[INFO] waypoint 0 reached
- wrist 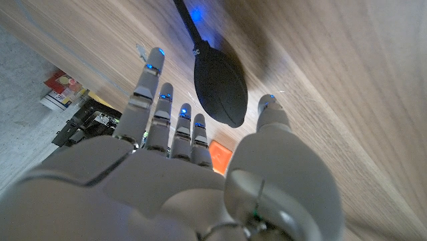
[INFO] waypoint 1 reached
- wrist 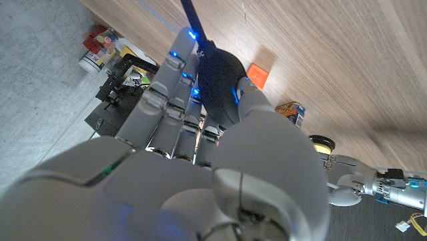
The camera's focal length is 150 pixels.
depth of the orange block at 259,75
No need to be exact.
~41cm

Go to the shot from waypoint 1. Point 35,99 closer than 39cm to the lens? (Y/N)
N

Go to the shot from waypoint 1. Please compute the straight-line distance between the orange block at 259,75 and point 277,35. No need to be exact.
~10cm

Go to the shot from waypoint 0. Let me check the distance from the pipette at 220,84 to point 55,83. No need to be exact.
~102cm

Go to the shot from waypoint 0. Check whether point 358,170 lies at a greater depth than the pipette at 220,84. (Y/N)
Y

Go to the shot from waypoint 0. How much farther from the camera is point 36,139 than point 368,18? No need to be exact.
~94cm

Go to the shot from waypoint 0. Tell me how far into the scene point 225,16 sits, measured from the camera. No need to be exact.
~13cm

